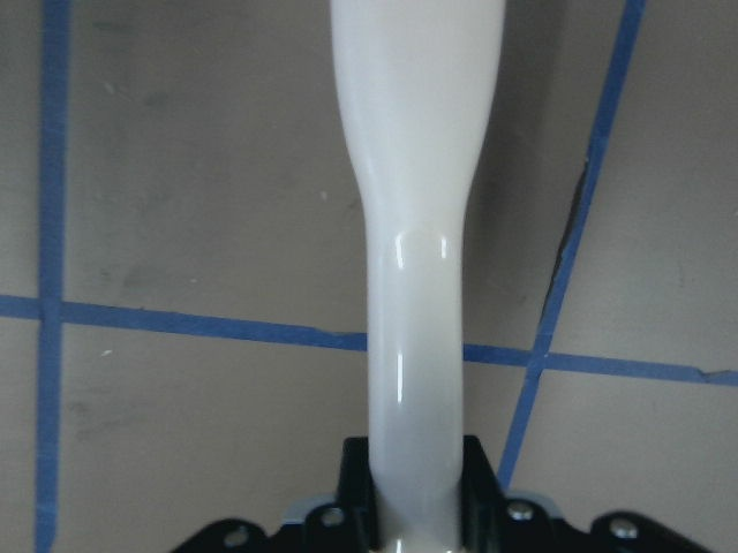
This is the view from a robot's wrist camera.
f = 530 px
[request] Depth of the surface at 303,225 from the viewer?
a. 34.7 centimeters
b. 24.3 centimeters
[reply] b
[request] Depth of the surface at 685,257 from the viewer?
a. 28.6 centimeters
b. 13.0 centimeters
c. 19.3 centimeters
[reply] a
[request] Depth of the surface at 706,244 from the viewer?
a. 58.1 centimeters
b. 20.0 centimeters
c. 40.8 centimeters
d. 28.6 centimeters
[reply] d
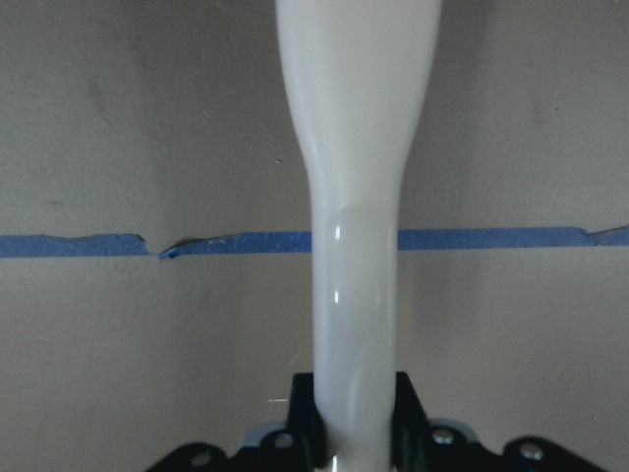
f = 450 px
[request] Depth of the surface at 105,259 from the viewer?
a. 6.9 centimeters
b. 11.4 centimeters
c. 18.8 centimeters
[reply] c
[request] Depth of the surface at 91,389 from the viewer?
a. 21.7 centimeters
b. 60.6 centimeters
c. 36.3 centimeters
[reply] a
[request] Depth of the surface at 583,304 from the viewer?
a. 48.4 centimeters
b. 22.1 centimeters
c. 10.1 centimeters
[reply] b
